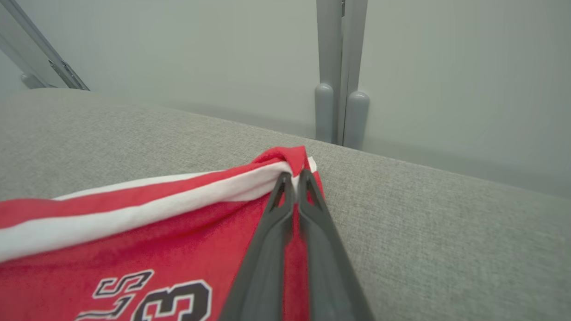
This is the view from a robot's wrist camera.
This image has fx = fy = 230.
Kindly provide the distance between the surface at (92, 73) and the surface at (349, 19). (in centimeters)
Approx. 82.2 cm.

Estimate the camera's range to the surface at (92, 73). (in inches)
Approx. 28.5 in.

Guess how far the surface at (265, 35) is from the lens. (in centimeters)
Approx. 40.2 cm.

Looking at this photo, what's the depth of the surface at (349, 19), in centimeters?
Approx. 32.1 cm.

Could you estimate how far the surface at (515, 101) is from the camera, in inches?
Approx. 11.9 in.

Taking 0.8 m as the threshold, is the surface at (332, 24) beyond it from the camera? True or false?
False.

